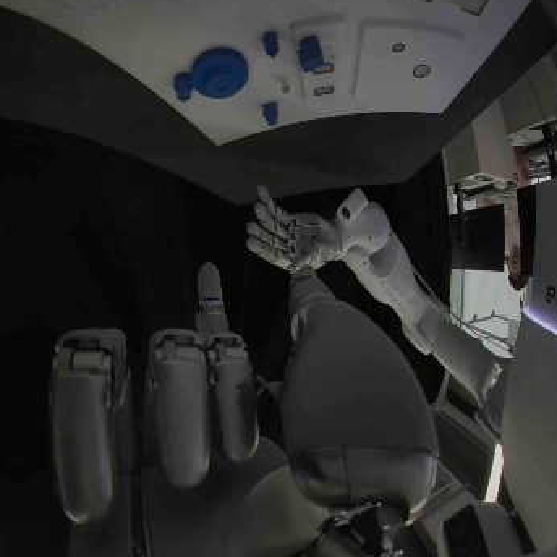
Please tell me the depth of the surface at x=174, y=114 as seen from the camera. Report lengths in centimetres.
24.8 cm, roughly.
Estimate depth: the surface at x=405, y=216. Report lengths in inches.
The surface at x=405, y=216 sits about 55.5 in away.
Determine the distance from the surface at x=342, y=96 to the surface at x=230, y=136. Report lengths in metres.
Somewhere around 0.183 m.
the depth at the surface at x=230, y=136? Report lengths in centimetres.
33.6 cm, roughly.
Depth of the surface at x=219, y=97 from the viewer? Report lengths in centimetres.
21.3 cm from the camera.
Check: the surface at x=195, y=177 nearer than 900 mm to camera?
yes
